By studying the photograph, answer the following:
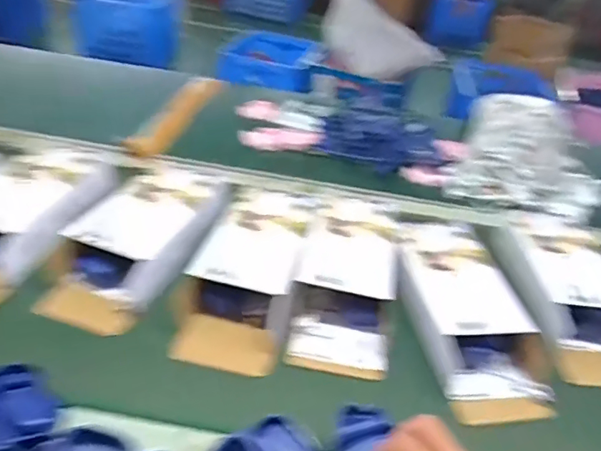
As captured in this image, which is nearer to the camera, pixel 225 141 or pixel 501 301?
pixel 501 301

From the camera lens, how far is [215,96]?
992mm

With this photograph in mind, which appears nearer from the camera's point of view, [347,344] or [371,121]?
[347,344]

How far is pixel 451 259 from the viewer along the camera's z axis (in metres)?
0.596

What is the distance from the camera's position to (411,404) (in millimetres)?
528

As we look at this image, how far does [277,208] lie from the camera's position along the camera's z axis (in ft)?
2.101

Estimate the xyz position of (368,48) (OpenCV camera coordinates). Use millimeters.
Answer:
(339, -877, 2538)

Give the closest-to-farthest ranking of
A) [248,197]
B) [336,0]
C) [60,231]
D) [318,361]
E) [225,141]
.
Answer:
[318,361]
[60,231]
[248,197]
[225,141]
[336,0]

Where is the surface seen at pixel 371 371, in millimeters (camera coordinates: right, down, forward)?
(71, 145, 507)

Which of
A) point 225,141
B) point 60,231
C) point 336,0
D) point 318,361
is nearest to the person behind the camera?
point 318,361

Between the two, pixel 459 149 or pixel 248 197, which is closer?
pixel 248 197

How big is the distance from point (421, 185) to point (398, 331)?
13.30 inches

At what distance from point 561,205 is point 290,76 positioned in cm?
159.8

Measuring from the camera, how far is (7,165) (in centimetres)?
64.0

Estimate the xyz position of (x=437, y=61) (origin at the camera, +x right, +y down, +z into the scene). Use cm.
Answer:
(67.1, -80.4, 249.6)

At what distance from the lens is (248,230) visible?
0.602 m

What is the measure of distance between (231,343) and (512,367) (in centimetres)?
29.2

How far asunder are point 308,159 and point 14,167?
16.46 inches

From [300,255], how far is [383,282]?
0.096 meters

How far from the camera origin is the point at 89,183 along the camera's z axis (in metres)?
0.633

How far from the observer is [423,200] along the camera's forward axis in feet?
2.563

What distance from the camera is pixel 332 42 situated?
2.637m
